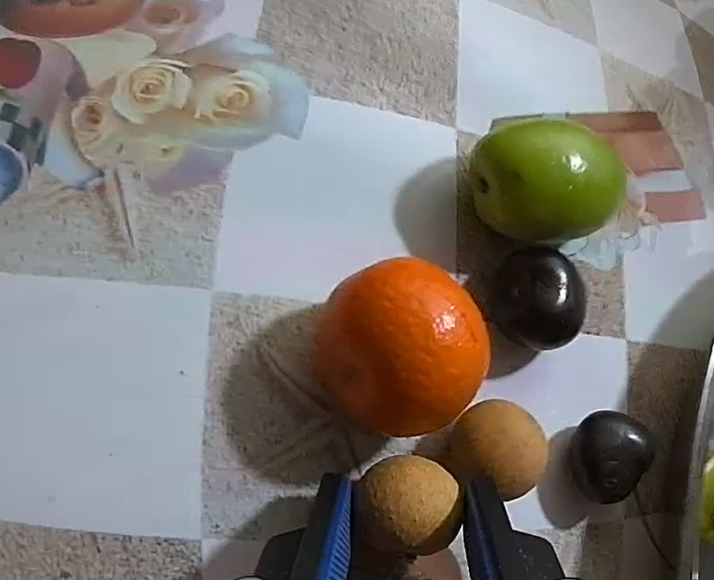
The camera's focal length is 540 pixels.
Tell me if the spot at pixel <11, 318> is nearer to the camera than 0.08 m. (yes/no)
No.
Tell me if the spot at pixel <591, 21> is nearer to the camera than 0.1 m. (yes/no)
No.
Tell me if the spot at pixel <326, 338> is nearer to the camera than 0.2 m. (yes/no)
Yes.
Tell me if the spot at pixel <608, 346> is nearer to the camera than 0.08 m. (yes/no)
No.
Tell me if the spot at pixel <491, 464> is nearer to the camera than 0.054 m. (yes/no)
No.
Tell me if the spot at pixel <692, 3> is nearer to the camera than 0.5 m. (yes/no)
Yes.
